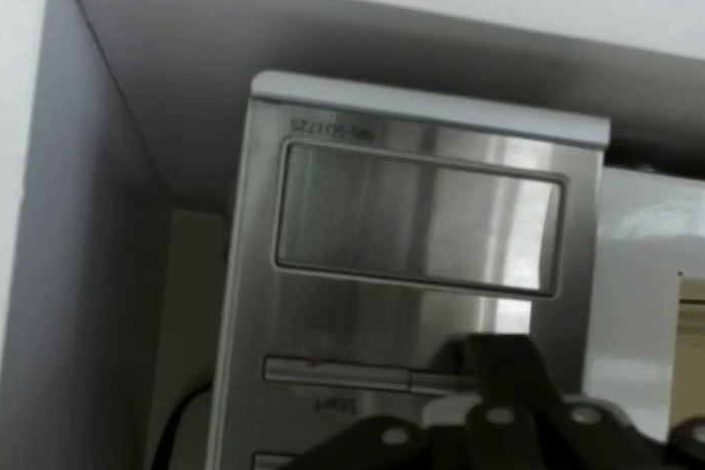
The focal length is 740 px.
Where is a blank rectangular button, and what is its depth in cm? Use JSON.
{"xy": [283, 370], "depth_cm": 16.4}
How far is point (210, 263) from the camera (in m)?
0.51
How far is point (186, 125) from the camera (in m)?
0.27
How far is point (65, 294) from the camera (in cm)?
20.1
